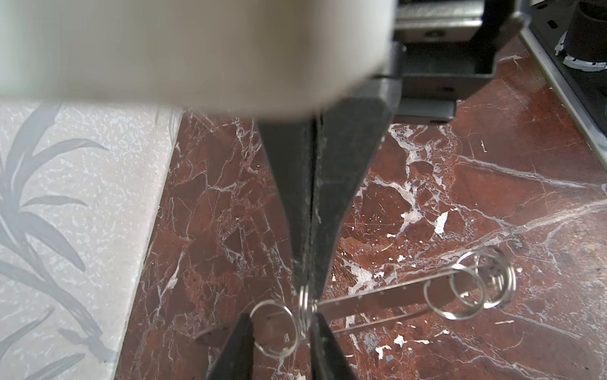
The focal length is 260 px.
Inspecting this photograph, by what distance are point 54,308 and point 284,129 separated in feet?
1.902

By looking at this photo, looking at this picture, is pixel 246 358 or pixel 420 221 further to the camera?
pixel 420 221

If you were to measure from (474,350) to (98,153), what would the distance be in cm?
69.3

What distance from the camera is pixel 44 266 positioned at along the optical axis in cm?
42.2

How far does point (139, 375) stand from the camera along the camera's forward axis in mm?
433

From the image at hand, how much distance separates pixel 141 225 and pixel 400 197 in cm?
55.6

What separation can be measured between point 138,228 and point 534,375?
2.194 feet

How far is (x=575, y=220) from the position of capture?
0.927ft

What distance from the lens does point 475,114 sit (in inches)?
14.36

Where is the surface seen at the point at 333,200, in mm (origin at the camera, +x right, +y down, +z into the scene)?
(9, 3, 89)

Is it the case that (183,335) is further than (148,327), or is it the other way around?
(148,327)

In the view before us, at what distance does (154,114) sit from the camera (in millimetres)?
678

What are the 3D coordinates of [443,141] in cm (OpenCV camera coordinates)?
(18.5, -6.2, 36.9)

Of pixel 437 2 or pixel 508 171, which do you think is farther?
pixel 508 171

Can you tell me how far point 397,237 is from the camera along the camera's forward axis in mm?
346

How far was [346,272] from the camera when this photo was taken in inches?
14.01

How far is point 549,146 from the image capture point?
315 millimetres

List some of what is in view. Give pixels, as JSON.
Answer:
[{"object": "keyring", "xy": [375, 300]}]
